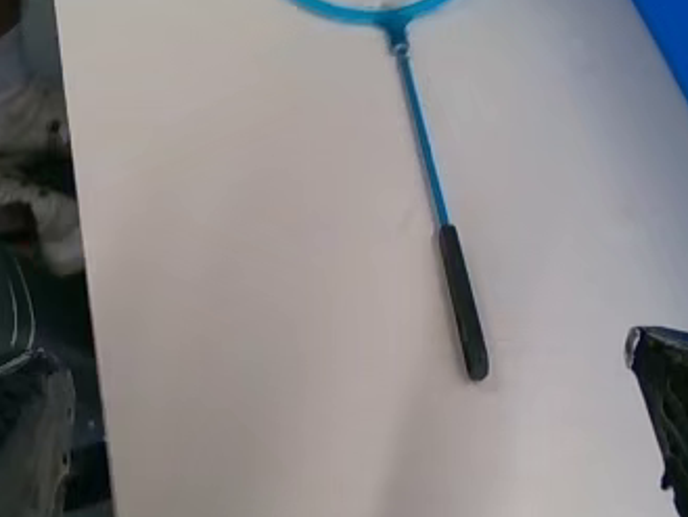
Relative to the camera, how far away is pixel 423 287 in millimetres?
208

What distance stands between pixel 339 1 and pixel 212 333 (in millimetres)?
114

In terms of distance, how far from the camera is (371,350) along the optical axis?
20.0 centimetres

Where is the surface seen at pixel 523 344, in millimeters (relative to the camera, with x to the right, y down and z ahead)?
(43, 21, 200)

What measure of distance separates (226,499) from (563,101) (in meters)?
0.140

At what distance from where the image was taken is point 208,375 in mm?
198

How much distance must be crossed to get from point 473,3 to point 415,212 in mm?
76

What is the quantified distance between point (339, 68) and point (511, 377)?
0.103 metres

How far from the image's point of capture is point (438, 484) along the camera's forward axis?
0.607ft

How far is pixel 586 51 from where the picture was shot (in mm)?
241

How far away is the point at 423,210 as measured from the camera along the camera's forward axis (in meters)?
0.218

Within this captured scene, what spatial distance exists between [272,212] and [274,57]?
0.174ft

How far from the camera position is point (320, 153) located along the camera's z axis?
0.741 ft

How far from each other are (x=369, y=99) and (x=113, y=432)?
11.5 cm

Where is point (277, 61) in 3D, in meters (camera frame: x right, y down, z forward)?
(-0.020, -0.057, 0.242)

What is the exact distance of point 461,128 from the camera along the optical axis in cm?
23.0

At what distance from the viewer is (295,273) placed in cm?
20.9

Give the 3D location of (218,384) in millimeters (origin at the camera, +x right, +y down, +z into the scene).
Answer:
(-31, 31, 197)
